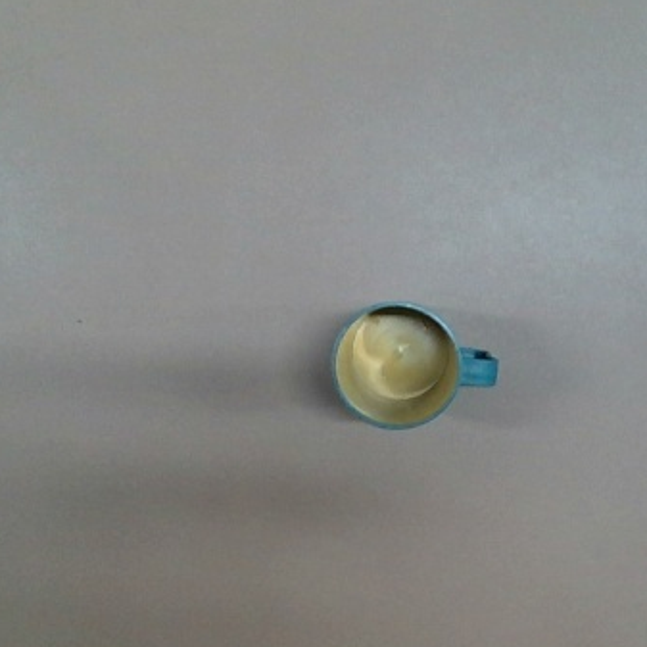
| the cup width estimate | 3.7 in |
